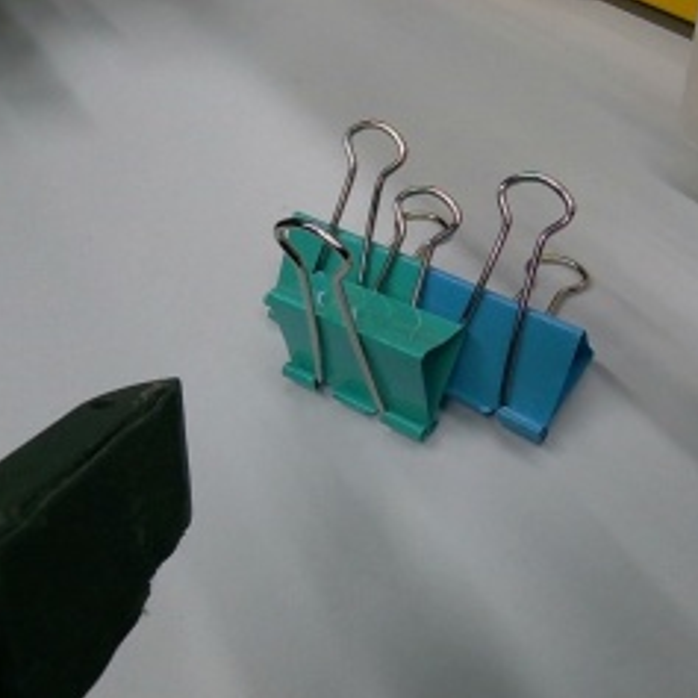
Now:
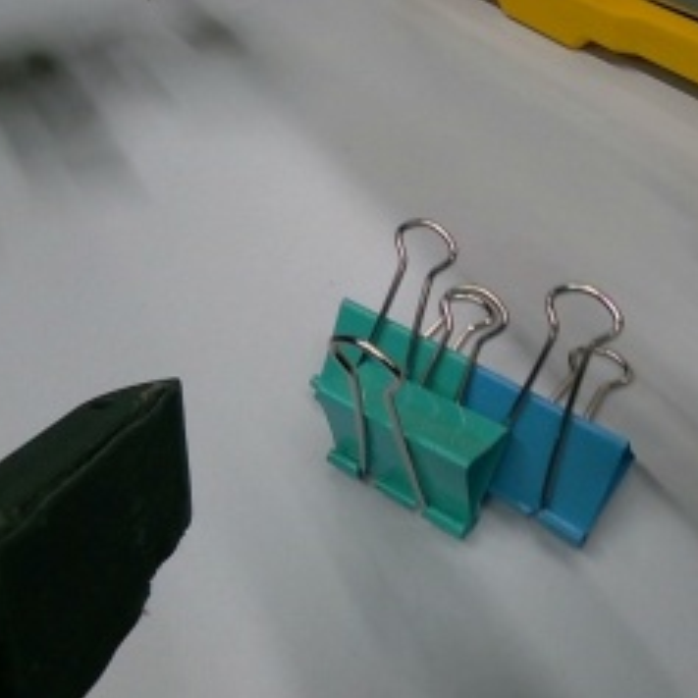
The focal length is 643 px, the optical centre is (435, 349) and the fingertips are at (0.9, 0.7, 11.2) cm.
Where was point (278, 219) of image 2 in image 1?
[226, 146]
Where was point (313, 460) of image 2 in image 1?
[268, 375]
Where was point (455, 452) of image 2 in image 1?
[410, 346]
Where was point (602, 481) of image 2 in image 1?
[560, 374]
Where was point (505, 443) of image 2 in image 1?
[461, 340]
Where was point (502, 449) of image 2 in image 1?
[458, 347]
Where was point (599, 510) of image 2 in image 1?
[558, 405]
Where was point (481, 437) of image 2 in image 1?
[437, 332]
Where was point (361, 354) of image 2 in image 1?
[314, 252]
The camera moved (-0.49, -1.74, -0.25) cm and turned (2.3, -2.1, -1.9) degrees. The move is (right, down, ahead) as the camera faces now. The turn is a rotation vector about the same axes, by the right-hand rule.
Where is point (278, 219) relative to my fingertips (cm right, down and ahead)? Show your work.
Match in image 1: (226, 146)
Lens distortion: small
Without the rotation = (226, 146) rotated by (-2.3, 2.1, 1.9) degrees = (260, 170)
Shift in y = 170 - 219 = -49 px
Pixels from centre = 170 - 349 = -179 px
Depth = (focal length * move down - pixels from centre * move ahead) / shift = (643 * (-1.74) - (-179) * (-0.25)) / (-49) = (-1118.82 - 44.75) / (-49) = -1163.57 / (-49) = 23.7 cm
Right of the camera = (x - centre x) * depth / focal length = (278 - 435) * 23.7 / 643 = -5.8 cm
Down from the camera = (y - centre y) * depth / focal length = (219 - 349) * 23.7 / 643 = -4.8 cm
Offset = (right, down, depth) - fingertips = (-5.8, -4.8, 23.7) - (0.9, 0.7, 11.2) = (-6.7, -5.5, 12.5) cm
Would the fingertips close on that exact spot? no
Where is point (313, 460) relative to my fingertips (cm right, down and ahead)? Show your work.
Match in image 1: (268, 375)
Lens distortion: small
Without the rotation = (268, 375) rotated by (-2.3, 2.1, 1.9) degrees = (291, 395)
Shift in y = 395 - 460 = -65 px
Pixels from centre = 395 - 349 = 46 px
Depth = (focal length * move down - pixels from centre * move ahead) / shift = (643 * (-1.74) - 46 * (-0.25)) / (-65) = (-1118.82 - (-11.5)) / (-65) = -1107.32 / (-65) = 17.0 cm
Right of the camera = (x - centre x) * depth / focal length = (313 - 435) * 17.0 / 643 = -3.2 cm
Down from the camera = (y - centre y) * depth / focal length = (460 - 349) * 17.0 / 643 = 2.9 cm
Offset = (right, down, depth) - fingertips = (-3.2, 2.9, 17.0) - (0.9, 0.7, 11.2) = (-4.1, 2.2, 5.8) cm
Would the fingertips close on that exact spot? no
